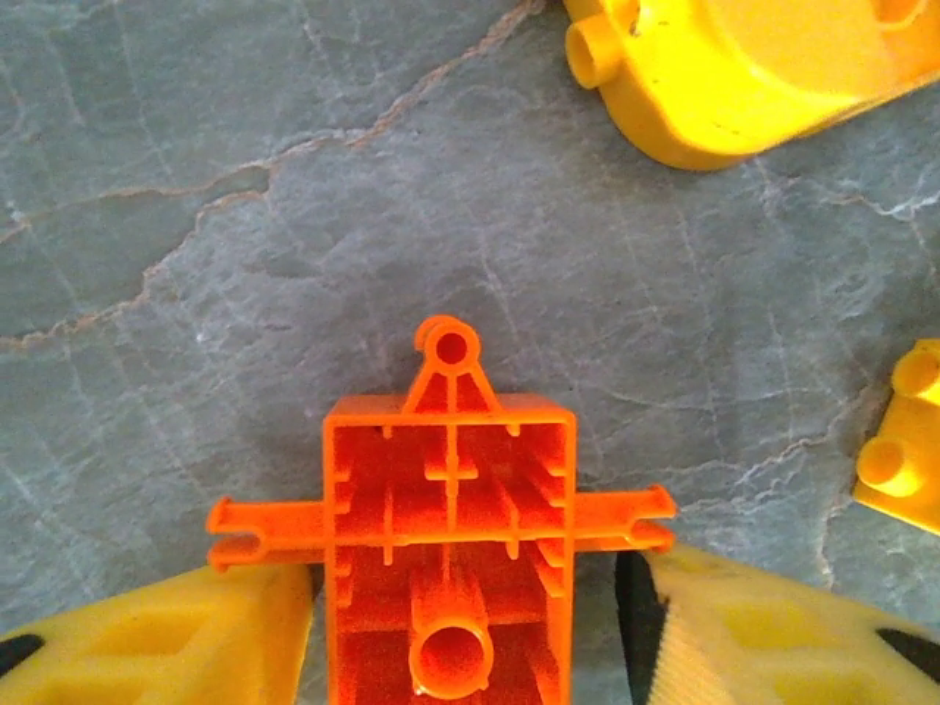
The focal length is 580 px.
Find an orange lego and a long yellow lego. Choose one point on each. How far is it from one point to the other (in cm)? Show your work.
Orange lego: pixel (451, 520), depth: about 7.4 cm
Long yellow lego: pixel (707, 81), depth: about 7.1 cm
Offset in the image plane: about 6.3 cm
Depth offset = 7.4 - 7.1 = 0.3 cm
Total distance = sqrt(offset in the image plane^2 + depth offset^2) = sqrt(6.3^2 + 0.3^2) = 6.3 cm
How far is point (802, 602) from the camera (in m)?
0.068
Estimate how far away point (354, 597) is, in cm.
8.2
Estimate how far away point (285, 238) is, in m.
0.090
